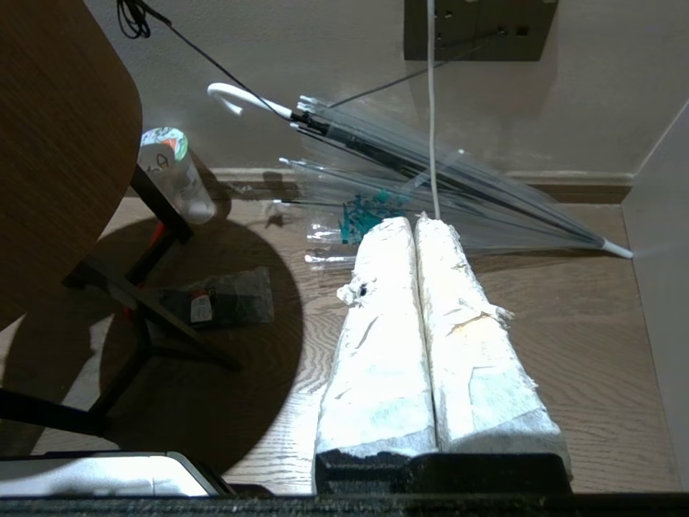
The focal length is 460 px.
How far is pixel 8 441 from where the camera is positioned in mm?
781

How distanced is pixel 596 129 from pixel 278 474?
717 millimetres

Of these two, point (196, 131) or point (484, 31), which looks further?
point (196, 131)

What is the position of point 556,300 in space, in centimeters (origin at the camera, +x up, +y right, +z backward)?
(-7.2, 36.5, -76.8)

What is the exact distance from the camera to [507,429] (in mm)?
67

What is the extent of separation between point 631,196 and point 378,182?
0.475m

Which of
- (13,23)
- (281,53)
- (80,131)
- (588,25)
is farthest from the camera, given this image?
(281,53)

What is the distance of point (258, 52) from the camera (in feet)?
2.039

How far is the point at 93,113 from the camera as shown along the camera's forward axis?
1.151 ft

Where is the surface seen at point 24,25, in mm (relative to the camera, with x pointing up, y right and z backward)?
(140, -192, -287)

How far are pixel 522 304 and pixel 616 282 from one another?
172 millimetres

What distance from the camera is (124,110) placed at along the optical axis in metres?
0.395

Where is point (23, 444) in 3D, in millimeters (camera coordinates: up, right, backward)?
(-303, -523, -776)

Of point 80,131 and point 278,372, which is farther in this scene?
point 278,372

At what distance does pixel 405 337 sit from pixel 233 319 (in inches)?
29.90

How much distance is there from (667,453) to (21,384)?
1.054 metres

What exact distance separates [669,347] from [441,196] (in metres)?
0.413

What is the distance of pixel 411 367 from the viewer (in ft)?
0.253

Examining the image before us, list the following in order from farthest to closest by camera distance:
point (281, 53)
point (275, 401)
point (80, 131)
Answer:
point (275, 401), point (281, 53), point (80, 131)

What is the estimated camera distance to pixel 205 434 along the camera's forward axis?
2.394 feet

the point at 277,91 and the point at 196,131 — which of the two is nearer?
the point at 277,91

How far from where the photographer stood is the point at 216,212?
0.925 meters

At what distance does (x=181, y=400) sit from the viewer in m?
0.757
